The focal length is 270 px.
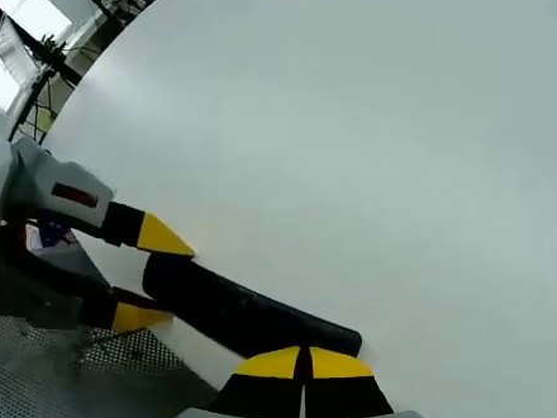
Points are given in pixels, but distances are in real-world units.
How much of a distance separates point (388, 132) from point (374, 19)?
14.7 centimetres

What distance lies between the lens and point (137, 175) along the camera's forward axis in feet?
0.763

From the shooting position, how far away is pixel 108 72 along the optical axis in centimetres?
40.4

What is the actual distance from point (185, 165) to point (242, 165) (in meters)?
0.056

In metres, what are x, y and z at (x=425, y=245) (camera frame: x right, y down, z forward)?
(0.080, 0.019, 0.129)

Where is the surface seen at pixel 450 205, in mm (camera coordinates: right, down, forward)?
(98, -3, 130)

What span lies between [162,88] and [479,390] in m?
0.396

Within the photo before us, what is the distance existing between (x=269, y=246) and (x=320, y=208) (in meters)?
0.039

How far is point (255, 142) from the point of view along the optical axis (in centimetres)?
19.2

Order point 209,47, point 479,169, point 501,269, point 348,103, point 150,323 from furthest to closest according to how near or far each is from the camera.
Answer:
point 209,47
point 348,103
point 150,323
point 479,169
point 501,269

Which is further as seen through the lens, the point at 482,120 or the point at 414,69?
the point at 414,69

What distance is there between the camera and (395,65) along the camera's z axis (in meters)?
0.175

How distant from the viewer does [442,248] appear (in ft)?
0.408

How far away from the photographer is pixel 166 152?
226 millimetres

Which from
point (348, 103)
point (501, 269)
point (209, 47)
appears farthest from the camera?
point (209, 47)

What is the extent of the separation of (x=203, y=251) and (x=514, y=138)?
9.10 inches

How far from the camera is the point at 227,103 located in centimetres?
22.0

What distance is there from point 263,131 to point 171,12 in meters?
0.465

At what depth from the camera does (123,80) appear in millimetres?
345

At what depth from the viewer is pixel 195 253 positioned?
0.176 meters

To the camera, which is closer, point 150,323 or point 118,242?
point 118,242

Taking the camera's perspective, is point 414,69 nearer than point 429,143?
No

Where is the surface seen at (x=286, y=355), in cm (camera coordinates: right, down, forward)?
(0.2, 5.4, 8.8)
